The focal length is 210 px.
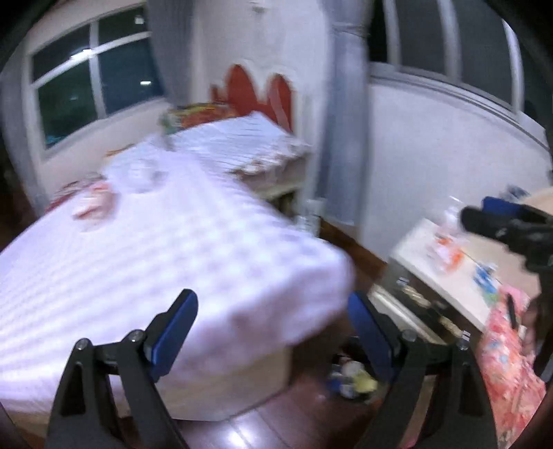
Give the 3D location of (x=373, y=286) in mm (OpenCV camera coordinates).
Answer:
(552, 277, 1015)

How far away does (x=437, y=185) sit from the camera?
2.049 feet

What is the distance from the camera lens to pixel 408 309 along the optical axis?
563 mm

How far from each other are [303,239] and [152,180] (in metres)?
0.287

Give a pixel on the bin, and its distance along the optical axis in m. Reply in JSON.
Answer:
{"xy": [349, 378], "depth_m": 0.573}

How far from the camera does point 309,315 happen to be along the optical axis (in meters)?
0.209

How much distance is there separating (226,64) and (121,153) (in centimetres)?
118.1

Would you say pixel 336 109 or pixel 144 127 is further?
pixel 144 127

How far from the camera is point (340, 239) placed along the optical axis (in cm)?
125.8

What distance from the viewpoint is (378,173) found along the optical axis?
2.805 ft

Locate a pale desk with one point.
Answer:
(460,287)

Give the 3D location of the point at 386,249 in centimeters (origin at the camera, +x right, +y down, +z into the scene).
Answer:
(61.1, 7.6, 99.7)

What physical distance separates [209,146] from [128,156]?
566mm

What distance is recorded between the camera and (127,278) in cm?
17.7

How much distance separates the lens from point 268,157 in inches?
41.34

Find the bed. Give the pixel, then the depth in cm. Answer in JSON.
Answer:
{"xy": [207, 249], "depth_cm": 20.3}

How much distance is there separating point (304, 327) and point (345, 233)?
43.42 inches

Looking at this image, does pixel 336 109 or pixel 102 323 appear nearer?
pixel 102 323

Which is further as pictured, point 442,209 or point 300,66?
point 300,66

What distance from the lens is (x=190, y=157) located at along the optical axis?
0.444 m
